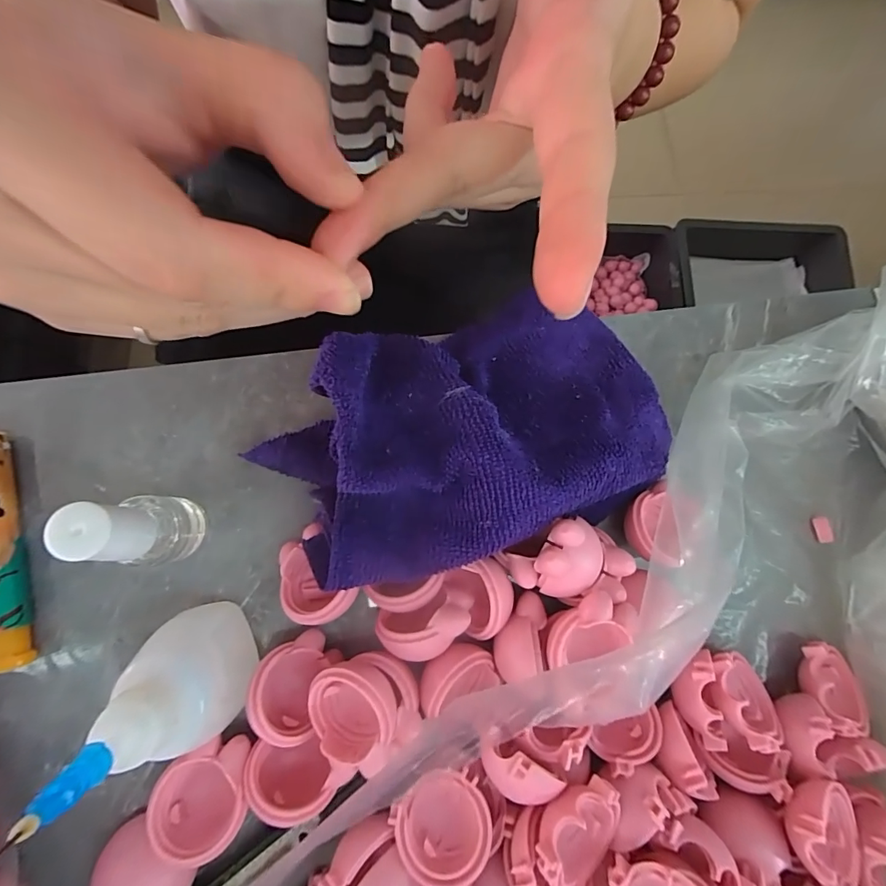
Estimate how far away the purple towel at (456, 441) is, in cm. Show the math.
Endpoints: (249, 460), (620, 340)
Physical span ≈ 13.7 cm
Apparent span = √((620 - 249)² + (460 - 340)²) = 390 px
Focal length ≈ 450 px
Distance = focal length · physical span / apparent span = 450 · 13.7 / 390 = 15.8 cm
